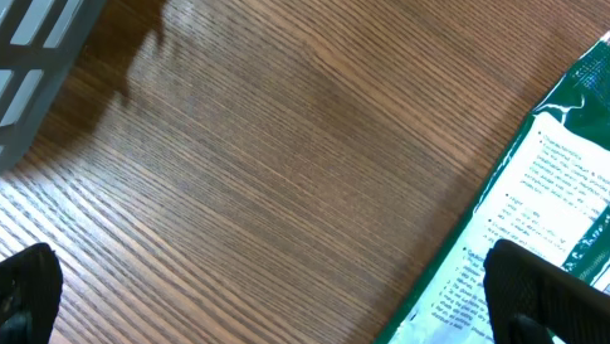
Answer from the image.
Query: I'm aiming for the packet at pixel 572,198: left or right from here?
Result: The answer is right.
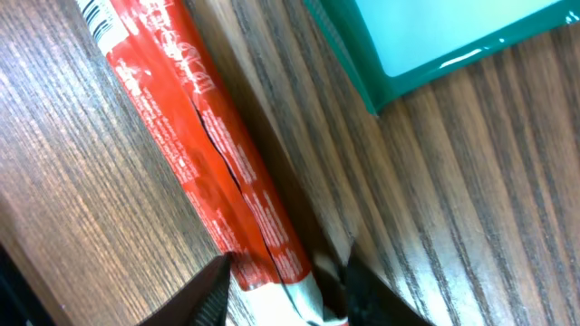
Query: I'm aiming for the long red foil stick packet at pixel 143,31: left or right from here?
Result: The answer is left.
